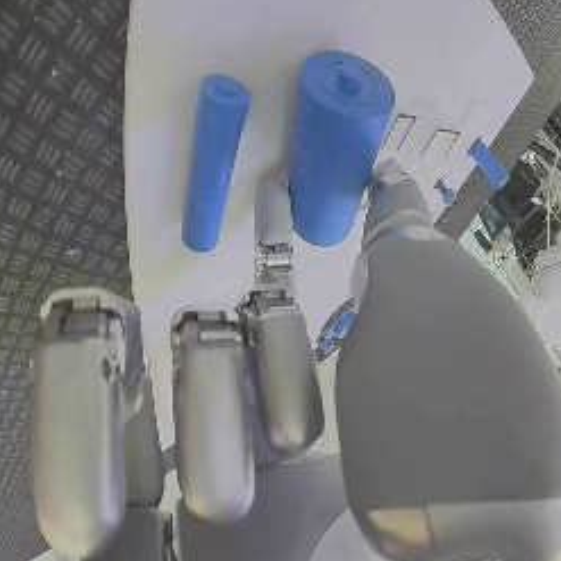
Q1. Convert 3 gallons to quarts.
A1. 12 quarts

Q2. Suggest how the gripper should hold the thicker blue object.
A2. Pinch it firmly around its sides

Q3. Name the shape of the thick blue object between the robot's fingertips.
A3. A cylinder

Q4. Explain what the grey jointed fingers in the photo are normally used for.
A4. They are used for gripping and moving objects.

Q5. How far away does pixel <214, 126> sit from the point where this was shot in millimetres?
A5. Approximately 80 millimetres.

